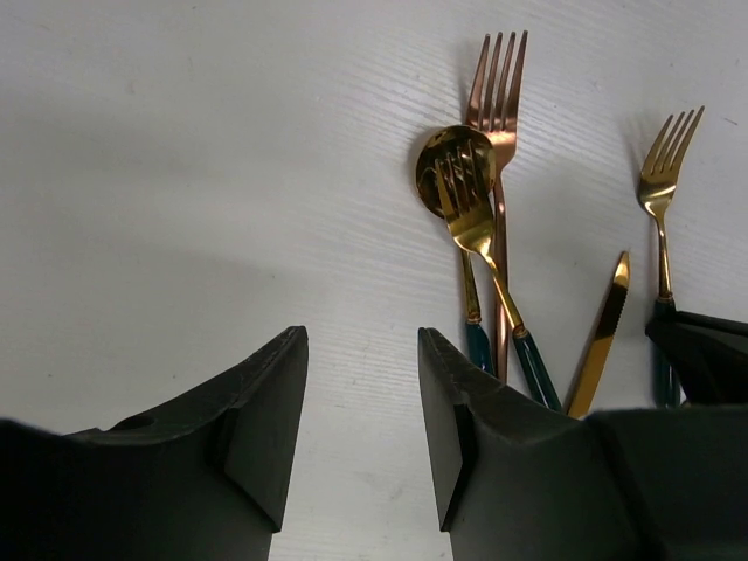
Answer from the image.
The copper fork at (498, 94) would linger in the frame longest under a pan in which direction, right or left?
right
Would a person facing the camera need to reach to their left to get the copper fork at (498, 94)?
yes
